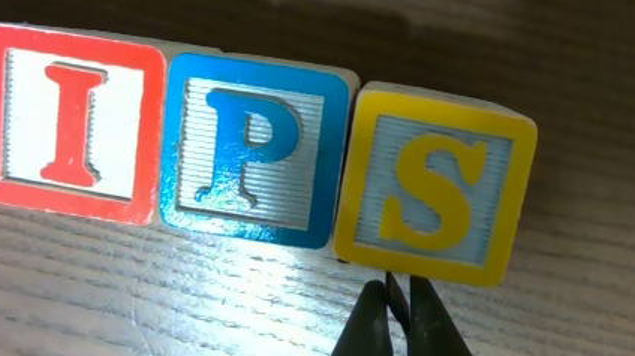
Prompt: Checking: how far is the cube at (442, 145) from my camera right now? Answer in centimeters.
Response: Its depth is about 7.8 centimetres.

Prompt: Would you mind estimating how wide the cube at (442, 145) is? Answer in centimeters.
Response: About 2.9 centimetres across.

